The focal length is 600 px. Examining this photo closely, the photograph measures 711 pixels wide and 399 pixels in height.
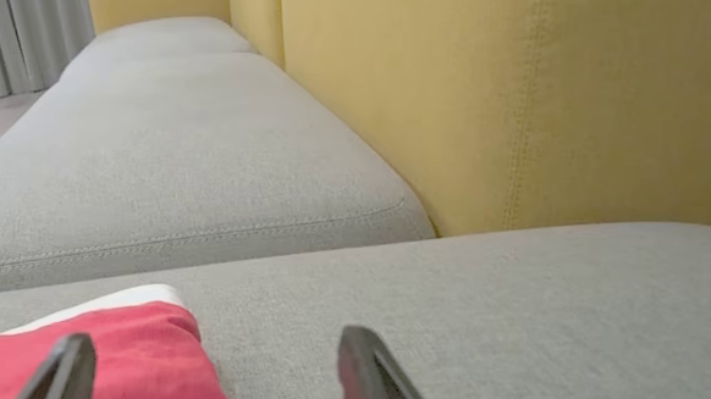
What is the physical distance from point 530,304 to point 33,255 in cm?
42.5

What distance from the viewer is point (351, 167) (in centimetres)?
67.0

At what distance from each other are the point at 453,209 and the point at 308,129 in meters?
0.233

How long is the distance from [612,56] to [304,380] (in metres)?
0.392

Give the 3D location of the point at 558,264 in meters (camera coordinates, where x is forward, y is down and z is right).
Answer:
(0.408, 0.042, 0.122)

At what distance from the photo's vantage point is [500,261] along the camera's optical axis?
409mm

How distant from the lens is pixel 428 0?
682 millimetres

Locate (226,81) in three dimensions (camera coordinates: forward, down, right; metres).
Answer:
(1.094, -0.210, -0.227)

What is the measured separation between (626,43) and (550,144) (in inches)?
3.48

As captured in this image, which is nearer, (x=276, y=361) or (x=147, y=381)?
(x=147, y=381)

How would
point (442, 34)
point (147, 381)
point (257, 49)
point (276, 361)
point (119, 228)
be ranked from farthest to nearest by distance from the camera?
point (257, 49) > point (442, 34) > point (119, 228) > point (276, 361) > point (147, 381)

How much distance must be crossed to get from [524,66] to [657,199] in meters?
0.168

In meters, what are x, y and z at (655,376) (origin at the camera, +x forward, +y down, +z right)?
(0.294, 0.080, 0.131)

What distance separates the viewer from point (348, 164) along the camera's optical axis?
683mm

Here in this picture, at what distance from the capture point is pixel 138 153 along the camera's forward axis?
0.680 metres

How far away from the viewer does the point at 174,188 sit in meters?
0.602

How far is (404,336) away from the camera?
0.315m

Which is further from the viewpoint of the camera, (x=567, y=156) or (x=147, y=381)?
(x=567, y=156)

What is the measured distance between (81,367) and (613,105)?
534mm

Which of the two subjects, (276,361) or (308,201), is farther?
(308,201)

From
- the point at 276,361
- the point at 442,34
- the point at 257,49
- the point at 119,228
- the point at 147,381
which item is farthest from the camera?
the point at 257,49

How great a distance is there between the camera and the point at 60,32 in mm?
3250

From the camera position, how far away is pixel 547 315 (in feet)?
1.120
